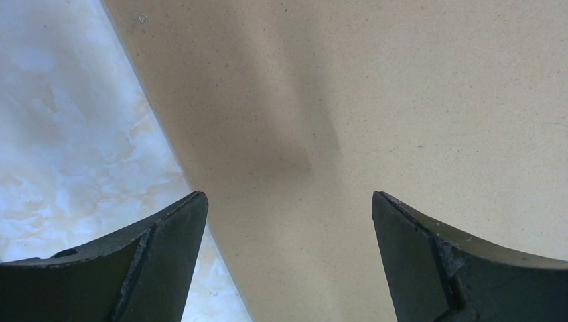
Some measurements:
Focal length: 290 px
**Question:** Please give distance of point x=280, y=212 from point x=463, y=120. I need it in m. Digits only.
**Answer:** 0.139

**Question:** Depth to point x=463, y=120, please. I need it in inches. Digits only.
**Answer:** 7.7

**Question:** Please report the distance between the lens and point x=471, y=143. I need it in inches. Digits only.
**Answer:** 8.0

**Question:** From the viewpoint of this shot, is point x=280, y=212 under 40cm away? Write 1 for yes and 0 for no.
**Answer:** 1

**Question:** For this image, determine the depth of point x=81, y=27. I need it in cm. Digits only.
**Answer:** 14.4

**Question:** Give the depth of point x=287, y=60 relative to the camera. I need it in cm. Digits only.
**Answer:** 16.5

